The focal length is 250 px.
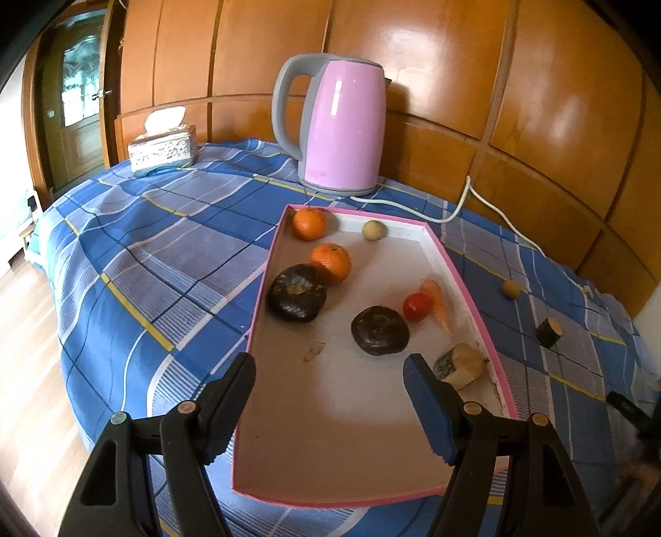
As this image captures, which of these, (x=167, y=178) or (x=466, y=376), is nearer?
(x=466, y=376)

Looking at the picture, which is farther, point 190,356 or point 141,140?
point 141,140

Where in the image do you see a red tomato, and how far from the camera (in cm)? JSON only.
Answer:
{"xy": [415, 307], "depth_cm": 21.3}

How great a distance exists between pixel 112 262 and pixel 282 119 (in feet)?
1.05

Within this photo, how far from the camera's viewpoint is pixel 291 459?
12.9cm

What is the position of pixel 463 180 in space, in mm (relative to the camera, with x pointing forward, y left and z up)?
(469, -299, 238)

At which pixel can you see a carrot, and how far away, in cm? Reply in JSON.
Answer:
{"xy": [437, 305], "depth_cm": 22.7}

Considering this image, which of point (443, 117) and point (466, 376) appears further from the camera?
point (443, 117)

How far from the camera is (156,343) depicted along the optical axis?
172 millimetres

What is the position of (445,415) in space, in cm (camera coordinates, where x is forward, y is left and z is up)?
(6.8, -3.8, -4.1)

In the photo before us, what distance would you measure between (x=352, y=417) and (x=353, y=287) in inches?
5.06

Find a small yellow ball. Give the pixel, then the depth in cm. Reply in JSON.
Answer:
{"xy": [511, 288], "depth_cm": 28.3}

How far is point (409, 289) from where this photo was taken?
0.847ft

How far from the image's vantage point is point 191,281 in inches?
9.00

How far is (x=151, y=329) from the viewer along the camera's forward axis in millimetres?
180

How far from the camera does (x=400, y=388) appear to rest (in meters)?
0.17

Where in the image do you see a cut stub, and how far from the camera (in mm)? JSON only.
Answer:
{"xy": [459, 365], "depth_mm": 165}

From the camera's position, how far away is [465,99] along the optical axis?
0.36m

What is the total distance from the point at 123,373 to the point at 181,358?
73 mm

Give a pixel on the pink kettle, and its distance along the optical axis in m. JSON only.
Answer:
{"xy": [340, 123], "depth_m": 0.330}

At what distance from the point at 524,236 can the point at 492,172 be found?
0.16m

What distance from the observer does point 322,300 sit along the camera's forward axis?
0.20 m

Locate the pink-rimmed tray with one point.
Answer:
(467,289)
